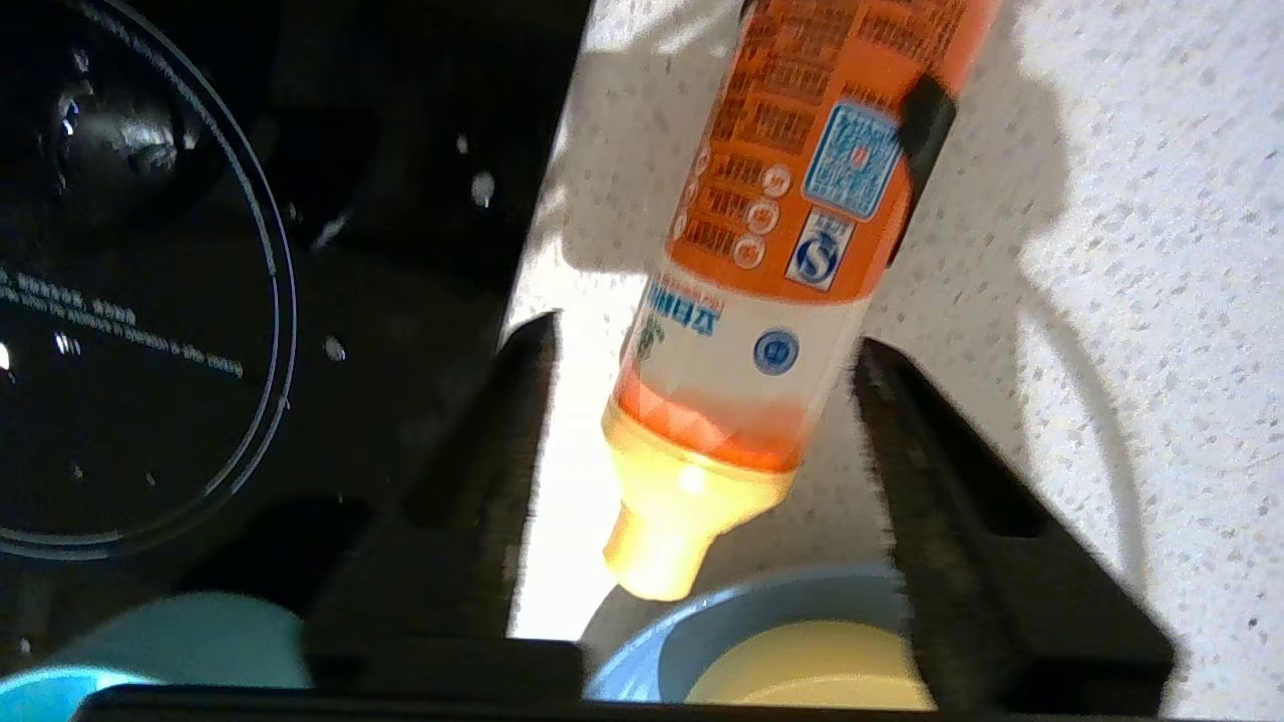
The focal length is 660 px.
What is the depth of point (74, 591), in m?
0.23
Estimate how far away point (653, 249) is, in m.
0.18
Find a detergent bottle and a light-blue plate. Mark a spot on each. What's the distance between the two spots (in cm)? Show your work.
Detergent bottle: at (777, 230), depth ≈ 13.1 cm
Light-blue plate: at (642, 653), depth ≈ 20.1 cm
Difference in the image plane ≈ 11.9 cm
Depth difference = 20.1 − 13.1 = 7.0 cm
Straight-line distance = √(difference in the image plane² + depth difference²) = √(11.9² + 7.0²) = 13.8 cm
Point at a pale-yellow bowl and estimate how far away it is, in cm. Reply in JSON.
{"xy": [803, 683], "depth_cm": 17.4}
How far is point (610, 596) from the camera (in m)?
0.21
